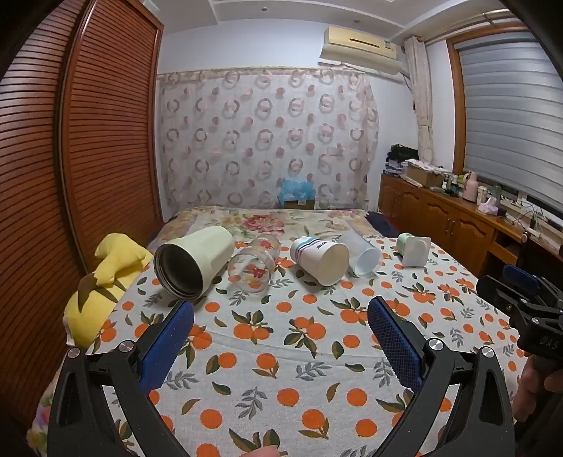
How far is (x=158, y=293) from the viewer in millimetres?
303

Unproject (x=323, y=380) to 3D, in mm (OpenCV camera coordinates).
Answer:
(43, 145, 184)

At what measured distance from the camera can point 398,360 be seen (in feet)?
0.230

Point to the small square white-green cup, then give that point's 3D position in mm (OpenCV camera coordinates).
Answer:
[413,248], at (265, 18, 375)

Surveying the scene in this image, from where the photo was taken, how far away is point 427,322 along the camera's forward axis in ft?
0.798

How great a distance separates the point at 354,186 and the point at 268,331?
2.242m

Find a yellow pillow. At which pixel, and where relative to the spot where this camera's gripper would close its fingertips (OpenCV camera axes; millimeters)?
[102,292], offset (-444, 98, 259)

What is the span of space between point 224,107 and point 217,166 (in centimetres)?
63.8

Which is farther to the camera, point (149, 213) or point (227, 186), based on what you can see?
point (227, 186)

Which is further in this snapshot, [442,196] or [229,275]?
[442,196]

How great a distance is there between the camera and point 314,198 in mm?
2232

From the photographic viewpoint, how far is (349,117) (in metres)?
1.937

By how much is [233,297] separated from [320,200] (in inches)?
82.69

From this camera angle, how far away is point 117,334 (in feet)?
0.685

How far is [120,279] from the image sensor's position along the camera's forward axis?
46.7 cm

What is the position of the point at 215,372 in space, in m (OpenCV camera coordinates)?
(-0.070, 0.141, 0.191)

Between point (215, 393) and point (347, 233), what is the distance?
1.138 feet

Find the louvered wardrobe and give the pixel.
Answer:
[88, 141]

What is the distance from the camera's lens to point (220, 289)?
0.324 metres

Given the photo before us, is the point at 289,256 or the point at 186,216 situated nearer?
the point at 289,256
